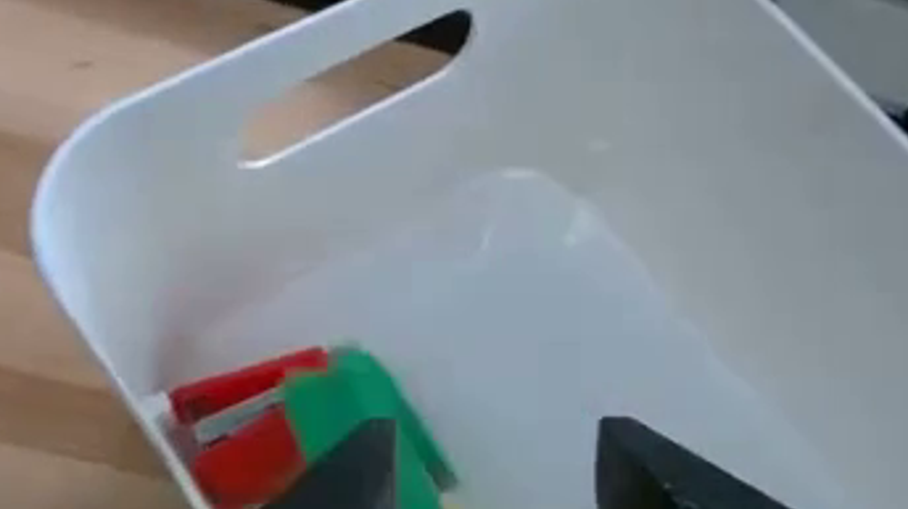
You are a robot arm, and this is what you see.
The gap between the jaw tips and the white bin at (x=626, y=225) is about 13 cm.
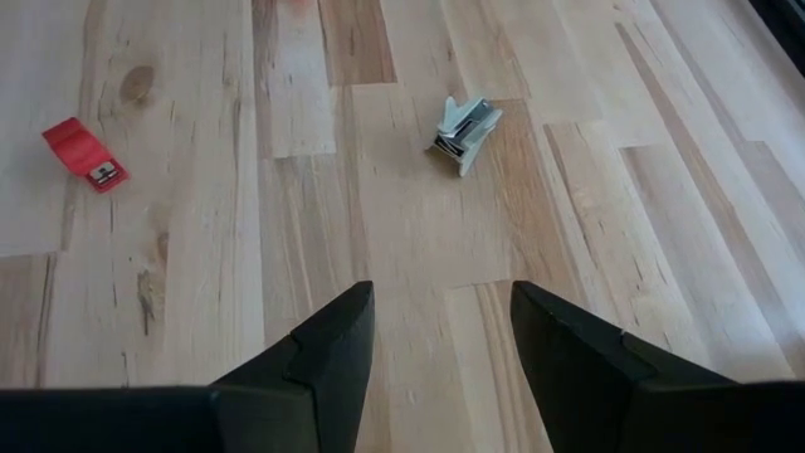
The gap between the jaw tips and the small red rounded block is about 19 cm.
